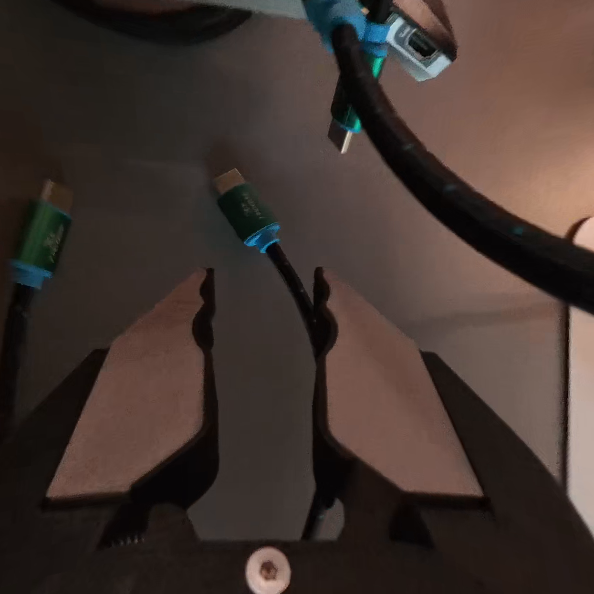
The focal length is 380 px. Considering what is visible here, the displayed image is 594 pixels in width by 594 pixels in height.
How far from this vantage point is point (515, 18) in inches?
10.14

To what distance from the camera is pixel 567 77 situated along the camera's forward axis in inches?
10.68

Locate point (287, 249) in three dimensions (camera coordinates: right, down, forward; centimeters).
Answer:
(-0.7, -2.3, 19.8)

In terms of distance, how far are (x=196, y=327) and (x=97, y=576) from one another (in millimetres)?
62

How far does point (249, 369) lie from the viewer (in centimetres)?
18.8

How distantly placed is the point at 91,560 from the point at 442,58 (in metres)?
0.184

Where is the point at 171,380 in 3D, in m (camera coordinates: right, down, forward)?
(-0.028, 0.019, 0.082)

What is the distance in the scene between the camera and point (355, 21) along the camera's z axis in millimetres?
101

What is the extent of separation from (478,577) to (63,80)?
21.5 centimetres

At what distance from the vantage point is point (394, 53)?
15.4 cm

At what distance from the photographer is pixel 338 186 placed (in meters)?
0.210

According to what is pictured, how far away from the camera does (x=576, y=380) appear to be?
0.260 m

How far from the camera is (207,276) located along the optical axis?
0.125 m

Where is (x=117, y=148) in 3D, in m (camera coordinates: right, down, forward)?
(-0.083, -0.067, 0.170)

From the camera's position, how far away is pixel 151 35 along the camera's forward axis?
17.6cm
